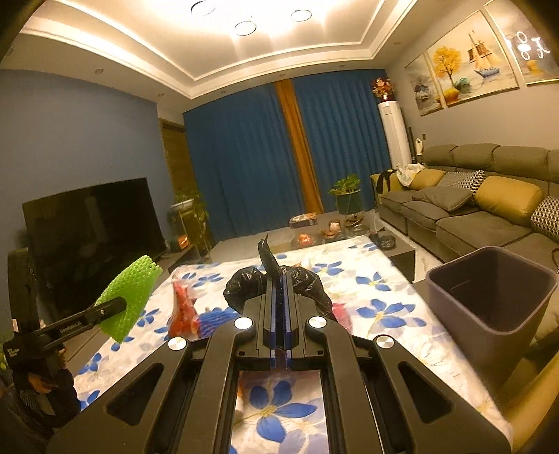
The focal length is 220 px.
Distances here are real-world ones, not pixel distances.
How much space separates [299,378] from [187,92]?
3464mm

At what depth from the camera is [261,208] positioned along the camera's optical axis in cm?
348.0

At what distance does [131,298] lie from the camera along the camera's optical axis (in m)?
0.21

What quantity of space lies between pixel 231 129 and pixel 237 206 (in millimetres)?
1281

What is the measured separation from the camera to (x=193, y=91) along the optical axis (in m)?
2.65

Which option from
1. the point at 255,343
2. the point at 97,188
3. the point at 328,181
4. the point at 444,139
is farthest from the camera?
the point at 328,181

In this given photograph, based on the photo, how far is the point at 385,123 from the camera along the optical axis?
2.72 meters

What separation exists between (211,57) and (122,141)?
152.9cm

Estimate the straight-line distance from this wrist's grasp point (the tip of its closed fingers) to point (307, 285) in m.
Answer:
0.02

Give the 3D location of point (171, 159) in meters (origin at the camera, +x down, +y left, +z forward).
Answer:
(-0.992, 1.533, 2.745)

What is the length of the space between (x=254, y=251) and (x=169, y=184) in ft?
4.74

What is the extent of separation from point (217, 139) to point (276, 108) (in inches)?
41.98

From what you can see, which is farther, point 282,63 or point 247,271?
point 282,63

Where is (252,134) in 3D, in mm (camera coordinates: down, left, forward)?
(-1479, 390, 3172)

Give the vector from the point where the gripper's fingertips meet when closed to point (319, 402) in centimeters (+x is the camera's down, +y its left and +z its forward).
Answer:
(19.2, -5.5, 8.3)

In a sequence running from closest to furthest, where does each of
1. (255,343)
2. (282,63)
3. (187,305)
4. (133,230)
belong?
1. (255,343)
2. (187,305)
3. (133,230)
4. (282,63)

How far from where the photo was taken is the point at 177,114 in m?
2.96

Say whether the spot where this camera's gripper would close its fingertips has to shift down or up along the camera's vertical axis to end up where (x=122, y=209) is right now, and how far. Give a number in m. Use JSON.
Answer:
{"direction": "up", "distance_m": 0.204}

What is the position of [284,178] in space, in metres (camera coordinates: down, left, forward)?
(-0.779, -0.115, 3.324)

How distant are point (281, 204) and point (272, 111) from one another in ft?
4.96

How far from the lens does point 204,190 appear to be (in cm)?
346.3

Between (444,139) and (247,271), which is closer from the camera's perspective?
(247,271)

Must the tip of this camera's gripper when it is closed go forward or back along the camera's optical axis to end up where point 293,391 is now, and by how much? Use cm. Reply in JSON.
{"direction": "forward", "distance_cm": 11.2}

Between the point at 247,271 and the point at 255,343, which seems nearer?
the point at 255,343

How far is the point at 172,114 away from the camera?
2.79m

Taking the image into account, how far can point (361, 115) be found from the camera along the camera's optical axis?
9.578 feet

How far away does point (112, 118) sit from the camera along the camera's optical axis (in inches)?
60.73
